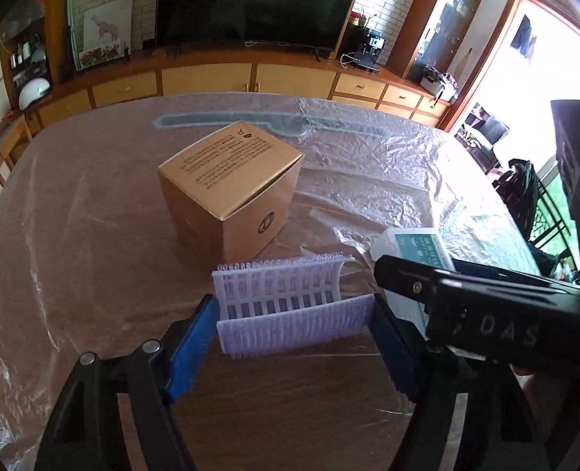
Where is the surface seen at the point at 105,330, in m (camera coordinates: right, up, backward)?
(-0.101, -0.051, -0.095)

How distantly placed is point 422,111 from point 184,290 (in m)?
2.43

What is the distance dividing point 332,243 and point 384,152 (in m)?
0.15

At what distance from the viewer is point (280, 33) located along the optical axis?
1.16 metres

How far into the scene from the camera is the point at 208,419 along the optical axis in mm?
87

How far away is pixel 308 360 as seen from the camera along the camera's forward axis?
0.376 feet

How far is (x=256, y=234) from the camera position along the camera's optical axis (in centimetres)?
12.2

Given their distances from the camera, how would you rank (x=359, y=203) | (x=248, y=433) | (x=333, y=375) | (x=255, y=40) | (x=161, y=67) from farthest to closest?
(x=255, y=40) → (x=161, y=67) → (x=359, y=203) → (x=333, y=375) → (x=248, y=433)

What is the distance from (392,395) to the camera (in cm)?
10.9

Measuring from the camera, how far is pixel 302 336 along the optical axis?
9.1 centimetres

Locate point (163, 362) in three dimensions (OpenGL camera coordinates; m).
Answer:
(-0.040, -0.040, -0.061)

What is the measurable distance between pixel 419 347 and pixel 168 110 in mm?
286

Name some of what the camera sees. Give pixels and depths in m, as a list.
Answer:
- tan cardboard box [230, 191]: 0.095 m
- floss box [415, 246]: 0.144 m
- lilac ribbed plastic clip [293, 301]: 0.116 m

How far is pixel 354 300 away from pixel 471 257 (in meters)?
0.17

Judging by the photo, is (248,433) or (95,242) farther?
(95,242)

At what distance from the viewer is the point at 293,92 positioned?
4.604 ft

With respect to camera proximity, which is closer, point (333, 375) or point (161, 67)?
point (333, 375)

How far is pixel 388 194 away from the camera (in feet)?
0.66
